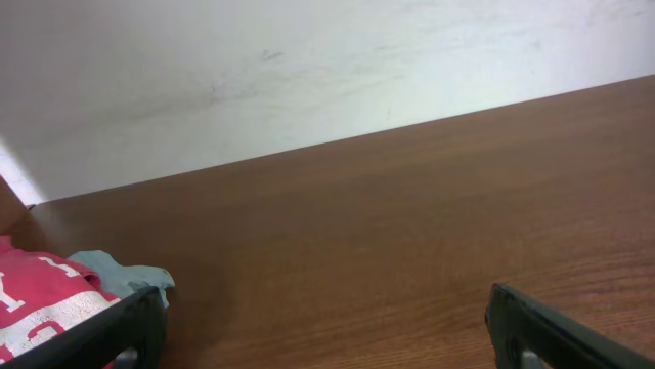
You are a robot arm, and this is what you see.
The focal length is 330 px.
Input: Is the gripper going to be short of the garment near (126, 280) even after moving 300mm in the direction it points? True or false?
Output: false
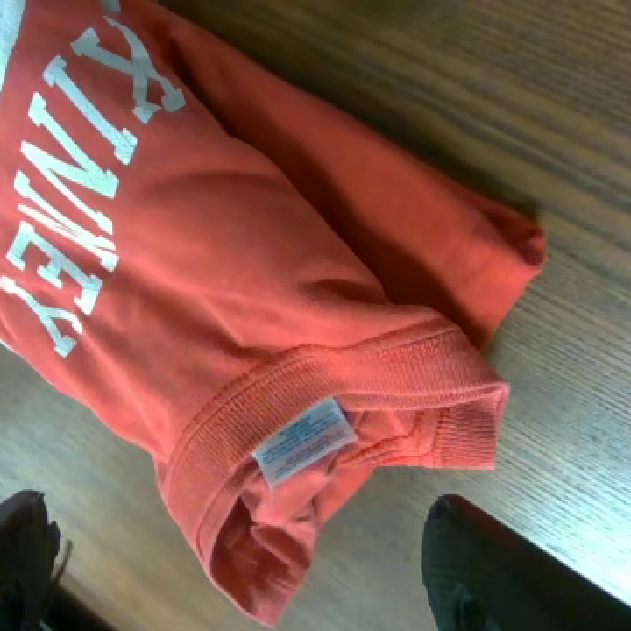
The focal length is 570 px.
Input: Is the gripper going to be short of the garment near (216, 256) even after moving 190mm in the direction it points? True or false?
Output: false
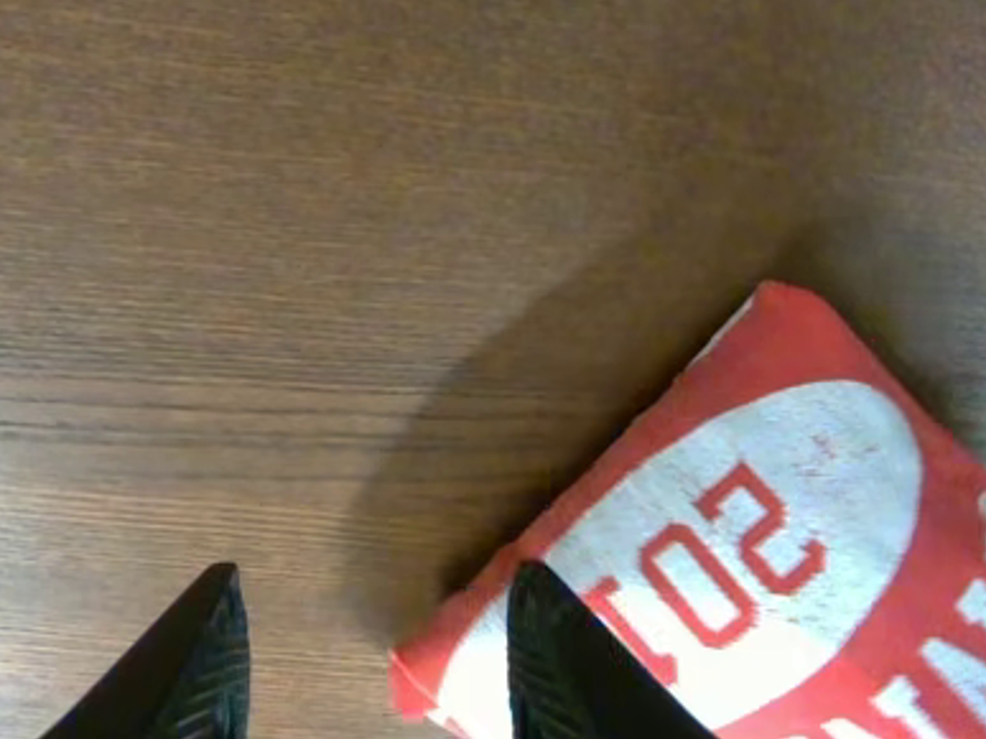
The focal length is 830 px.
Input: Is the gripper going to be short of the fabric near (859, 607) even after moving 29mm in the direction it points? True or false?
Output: true
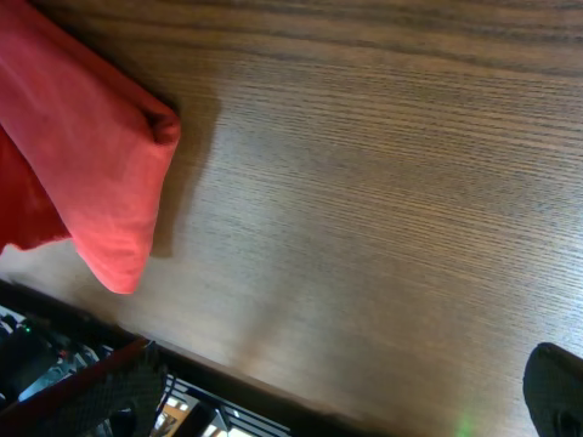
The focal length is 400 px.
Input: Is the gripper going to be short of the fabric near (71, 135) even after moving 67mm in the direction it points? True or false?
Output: true
